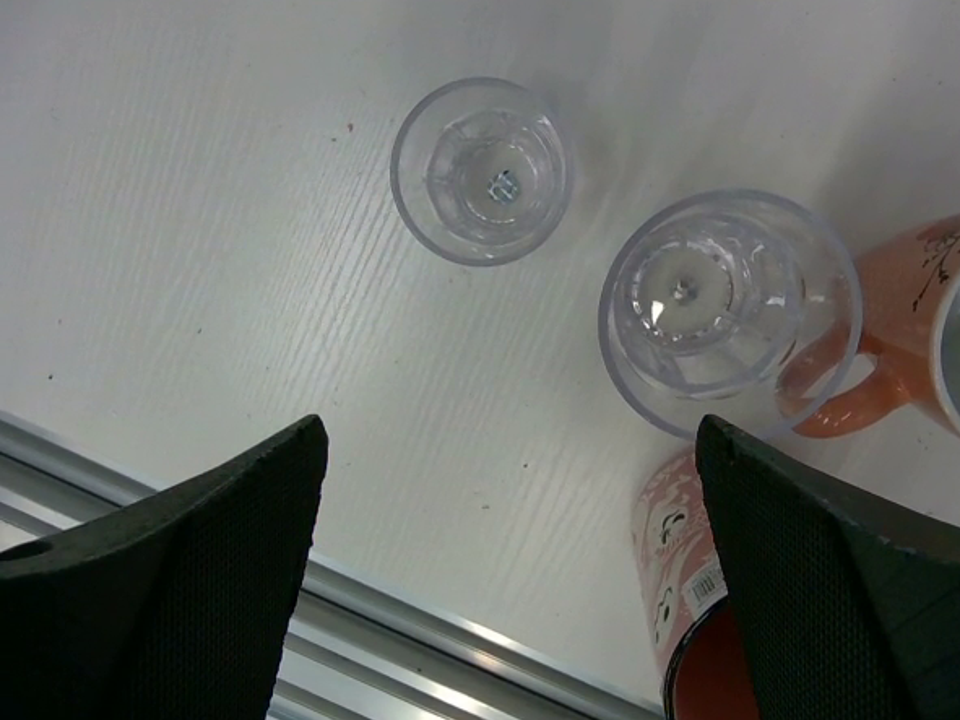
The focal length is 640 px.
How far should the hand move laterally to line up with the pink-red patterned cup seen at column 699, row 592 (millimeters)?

60 to the right

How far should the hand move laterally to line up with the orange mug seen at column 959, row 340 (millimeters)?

192 to the right

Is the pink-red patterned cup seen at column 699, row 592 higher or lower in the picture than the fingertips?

Lower.

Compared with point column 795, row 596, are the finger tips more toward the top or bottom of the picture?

Top.

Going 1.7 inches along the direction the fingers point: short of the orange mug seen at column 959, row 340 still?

Yes.

